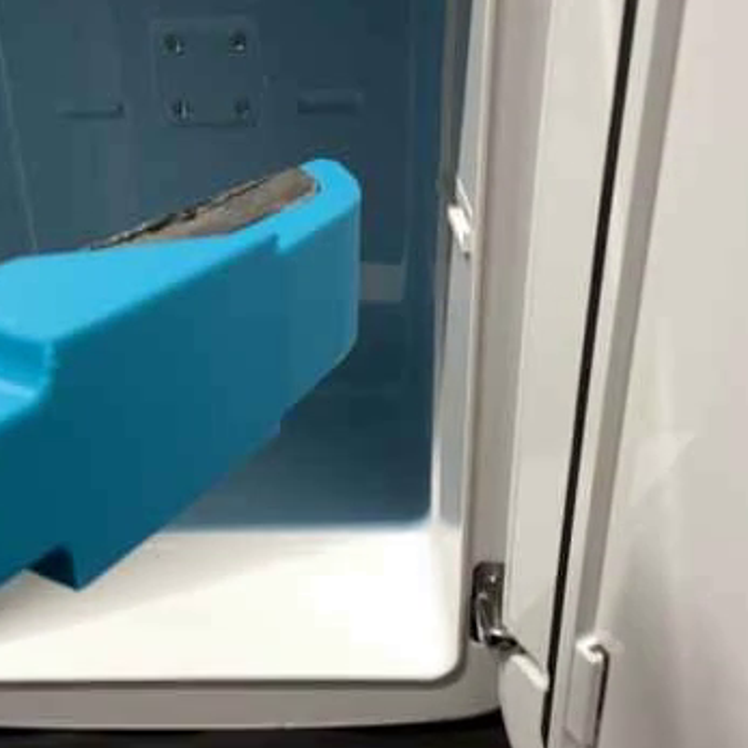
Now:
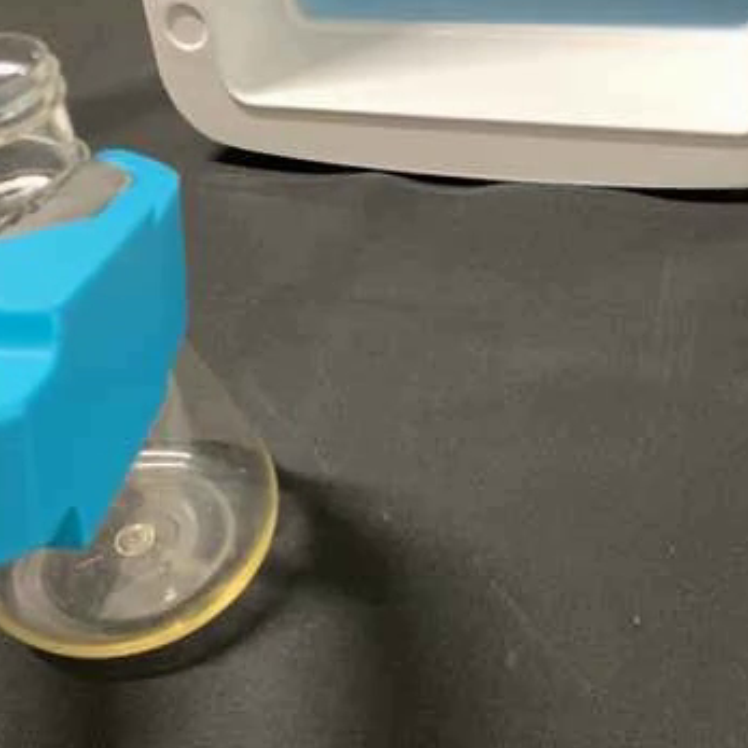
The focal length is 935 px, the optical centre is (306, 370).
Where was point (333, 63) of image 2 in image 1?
[7, 599]
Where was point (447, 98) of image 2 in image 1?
[134, 645]
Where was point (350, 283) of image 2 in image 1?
out of view
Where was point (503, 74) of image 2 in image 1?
[191, 603]
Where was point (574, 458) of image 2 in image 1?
out of view
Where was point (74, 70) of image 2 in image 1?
out of view
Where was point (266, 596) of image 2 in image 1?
out of view
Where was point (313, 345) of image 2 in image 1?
out of view
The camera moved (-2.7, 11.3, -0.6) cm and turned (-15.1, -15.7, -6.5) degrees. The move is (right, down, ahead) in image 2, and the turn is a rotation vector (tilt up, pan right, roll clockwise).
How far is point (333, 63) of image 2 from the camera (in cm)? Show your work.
Match in image 1: (7, 599)
Lens distortion: small
With the camera's turn undone = (7, 599) rotated by (15.1, 15.7, 6.5) degrees = (269, 324)
Shift in y = 324 − 63 = 261 px
Pixels from centre = 324 − 370 = -46 px
Depth = (focal length × move down − pixels from centre × move ahead) ÷ shift = (935 × 11.3 − (-46) × (-0.6)) ÷ 261 = (10565.5 − 27.6) ÷ 261 = 10537.9 ÷ 261 = 40.4 cm
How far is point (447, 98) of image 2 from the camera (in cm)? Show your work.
Match in image 1: (134, 645)
Lens distortion: small
With the camera's turn undone = (134, 645) rotated by (15.1, 15.7, 6.5) degrees = (380, 382)
Shift in y = 382 − 98 = 284 px
Pixels from centre = 382 − 370 = 12 px
Depth = (focal length × move down − pixels from centre × move ahead) ÷ shift = (935 × 11.3 − 12 × (-0.6)) ÷ 284 = (10565.5 − (-7.2)) ÷ 284 = 10572.7 ÷ 284 = 37.2 cm
